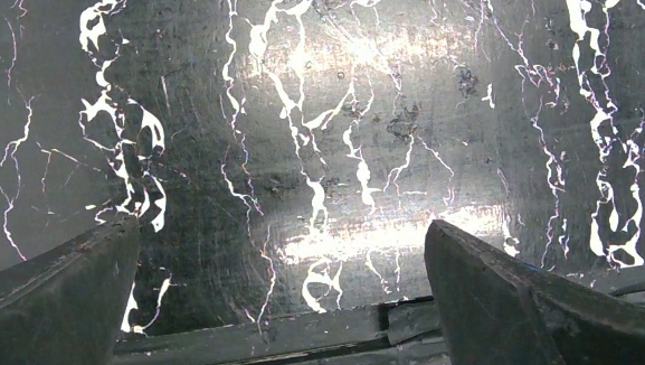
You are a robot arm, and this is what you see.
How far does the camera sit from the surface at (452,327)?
Around 0.132m.
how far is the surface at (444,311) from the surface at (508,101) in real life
Straight line: 0.239m.
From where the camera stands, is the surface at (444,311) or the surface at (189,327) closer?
The surface at (444,311) is closer to the camera.
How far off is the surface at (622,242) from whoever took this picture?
Estimated at 0.358m.
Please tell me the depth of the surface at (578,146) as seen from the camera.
0.348m or so.
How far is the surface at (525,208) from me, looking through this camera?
0.346m, roughly.
